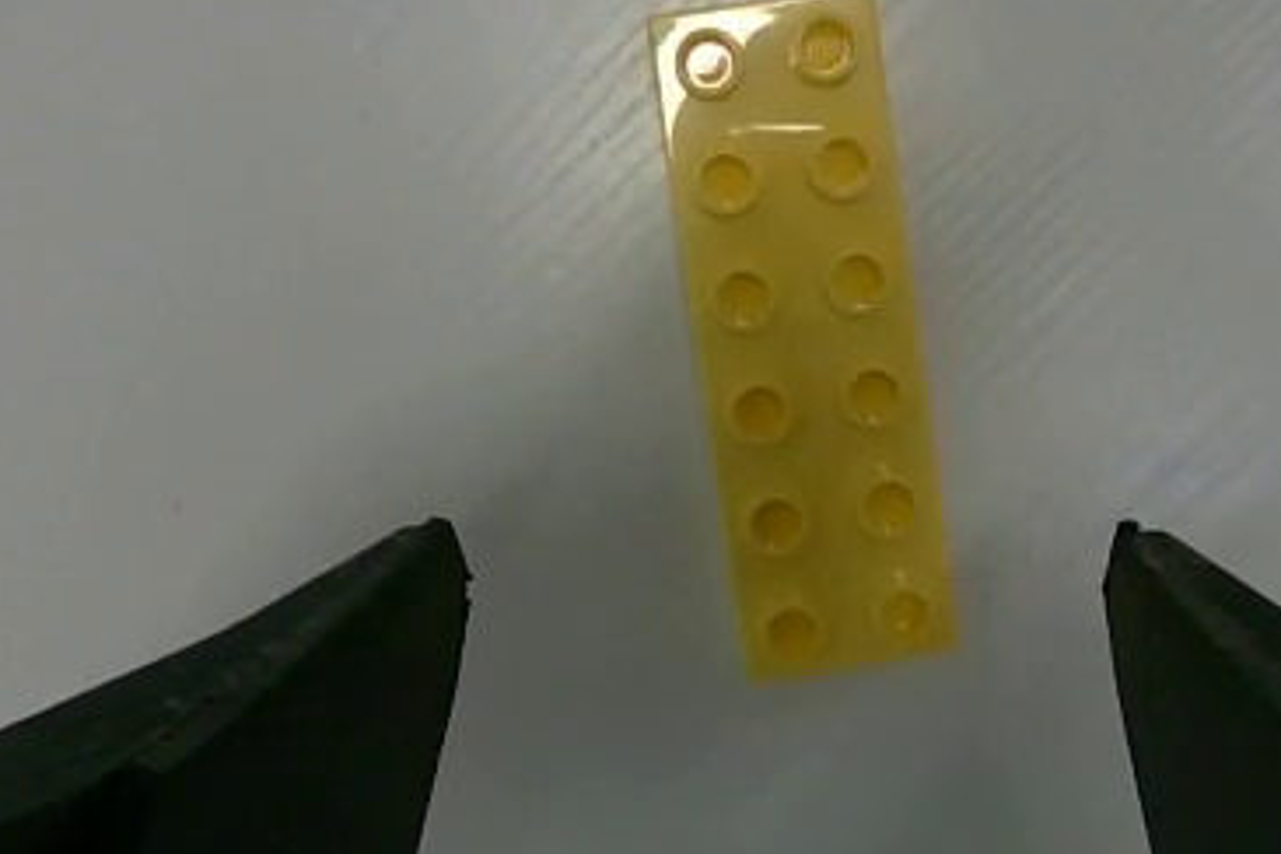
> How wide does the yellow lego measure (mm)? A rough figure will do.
32 mm
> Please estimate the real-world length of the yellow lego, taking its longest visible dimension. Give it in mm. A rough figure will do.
99 mm
